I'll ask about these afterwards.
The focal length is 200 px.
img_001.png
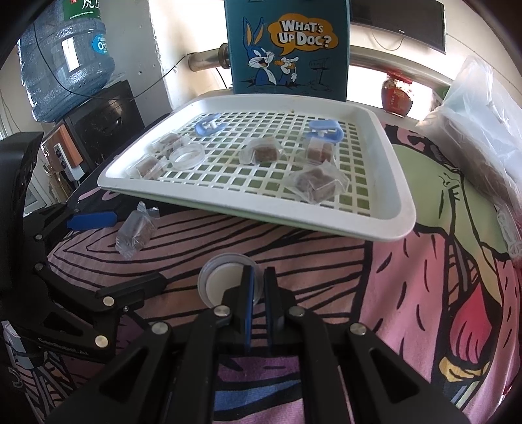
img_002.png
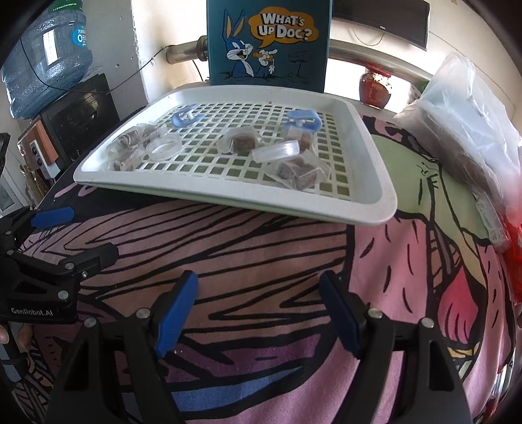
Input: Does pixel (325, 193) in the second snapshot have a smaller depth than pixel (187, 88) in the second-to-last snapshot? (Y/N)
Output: Y
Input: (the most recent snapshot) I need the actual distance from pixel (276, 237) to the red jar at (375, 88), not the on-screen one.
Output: 435 mm
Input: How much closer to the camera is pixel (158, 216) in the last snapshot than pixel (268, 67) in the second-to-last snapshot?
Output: 185 mm
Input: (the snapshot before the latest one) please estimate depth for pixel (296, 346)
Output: 67 mm
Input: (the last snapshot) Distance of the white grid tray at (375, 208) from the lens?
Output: 112 mm
